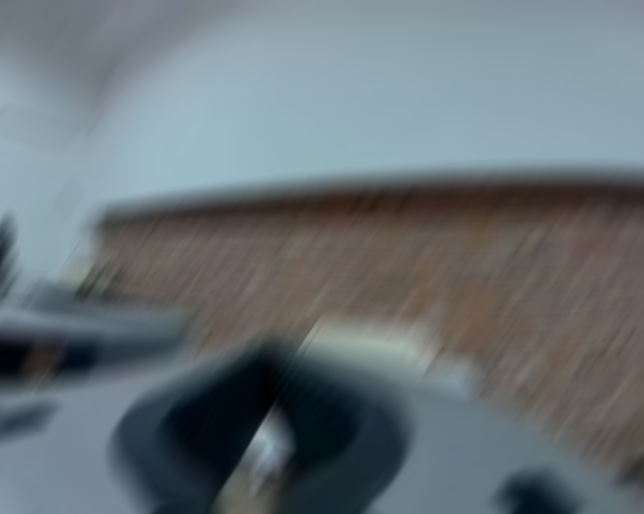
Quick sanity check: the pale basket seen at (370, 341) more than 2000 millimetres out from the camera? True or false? False
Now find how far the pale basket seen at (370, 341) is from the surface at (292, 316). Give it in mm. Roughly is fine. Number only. 376
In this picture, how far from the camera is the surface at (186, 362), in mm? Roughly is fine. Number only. 82
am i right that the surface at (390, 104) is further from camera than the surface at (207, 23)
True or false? False
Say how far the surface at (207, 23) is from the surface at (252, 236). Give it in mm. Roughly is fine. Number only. 1511
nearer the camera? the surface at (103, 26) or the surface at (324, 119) surface at (324, 119)
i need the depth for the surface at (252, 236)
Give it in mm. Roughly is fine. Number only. 1129
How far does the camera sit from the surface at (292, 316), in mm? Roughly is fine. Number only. 1065
